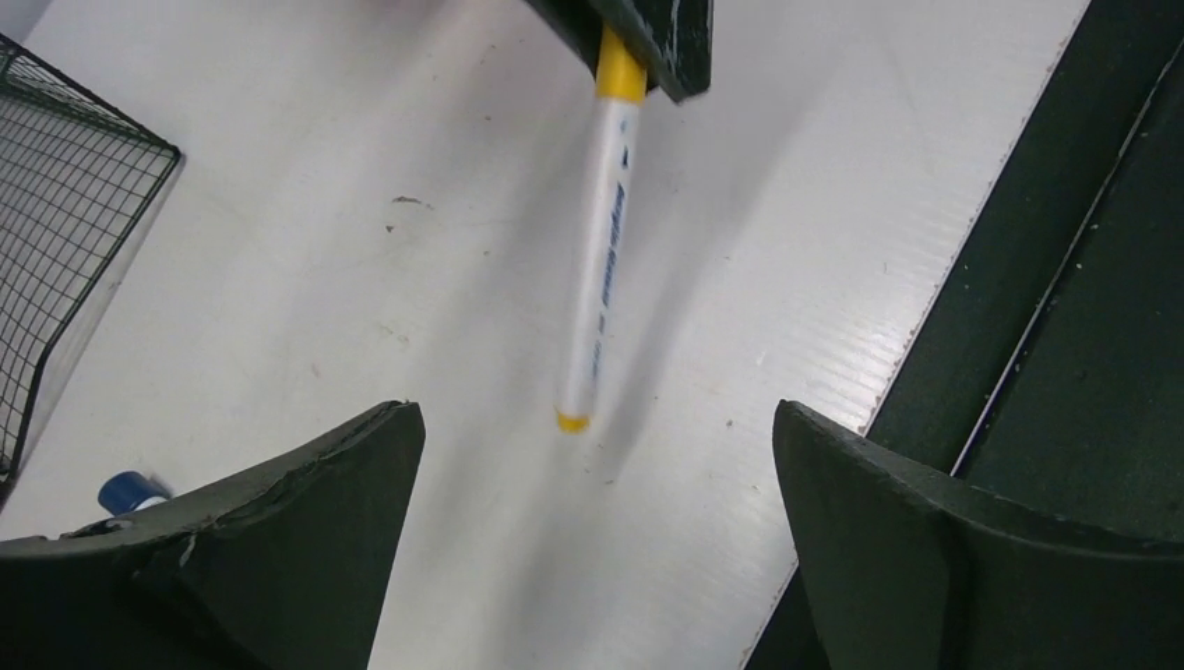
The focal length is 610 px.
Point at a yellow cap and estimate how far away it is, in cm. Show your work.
Location: (619, 69)
Edges: (598, 61), (642, 68)
Apparent size = √((642 − 598)² + (68 − 61)²) = 45 px
Actual size ≈ 1.1 cm
Distance from the camera = focal length × actual size ÷ apparent size = 610 × 1.1 ÷ 45 = 14.9 cm
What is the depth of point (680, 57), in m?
0.147
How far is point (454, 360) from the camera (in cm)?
26.4
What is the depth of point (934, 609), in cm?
7.6
